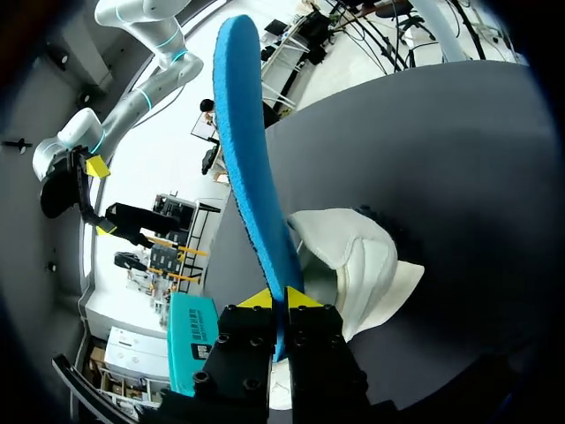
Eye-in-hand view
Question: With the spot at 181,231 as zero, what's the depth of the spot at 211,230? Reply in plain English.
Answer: The additional distance from the camera to the spot at 211,230, beyond the spot at 181,231, is 2 feet.

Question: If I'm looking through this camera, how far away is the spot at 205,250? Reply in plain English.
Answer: The picture puts the spot at 205,250 at a depth of 10 feet.

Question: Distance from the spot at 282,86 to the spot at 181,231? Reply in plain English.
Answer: Between the spot at 181,231 and the spot at 282,86, the distance is 10 feet.

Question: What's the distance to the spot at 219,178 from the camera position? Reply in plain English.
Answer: Relative to the camera, the spot at 219,178 sits at a depth of 9 feet.

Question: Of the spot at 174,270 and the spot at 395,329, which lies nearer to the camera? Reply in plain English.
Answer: Looking at the spot at 174,270 and the spot at 395,329, what sits nearer the lens is the spot at 395,329.

